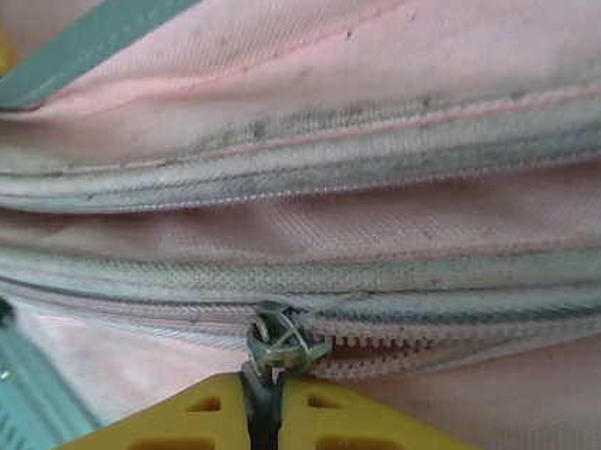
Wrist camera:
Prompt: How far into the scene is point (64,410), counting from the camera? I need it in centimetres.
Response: 34.4 centimetres

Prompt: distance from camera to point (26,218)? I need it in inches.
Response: 4.9 inches

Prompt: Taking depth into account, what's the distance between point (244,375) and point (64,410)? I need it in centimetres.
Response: 30.5 centimetres

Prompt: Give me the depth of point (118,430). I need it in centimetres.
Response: 7.1 centimetres

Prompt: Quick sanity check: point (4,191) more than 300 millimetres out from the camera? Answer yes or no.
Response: no

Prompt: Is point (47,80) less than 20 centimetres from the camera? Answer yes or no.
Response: yes

